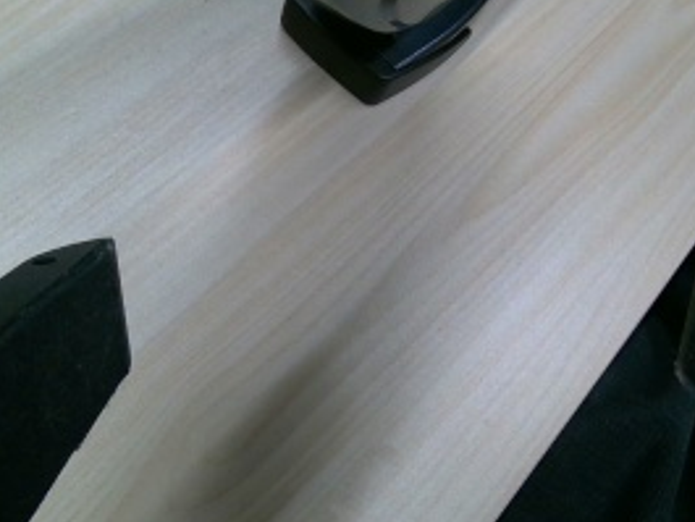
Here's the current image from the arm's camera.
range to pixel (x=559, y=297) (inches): 7.4
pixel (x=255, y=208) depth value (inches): 6.9
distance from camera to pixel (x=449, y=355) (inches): 6.9
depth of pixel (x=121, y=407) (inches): 6.0
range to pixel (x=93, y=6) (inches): 7.1
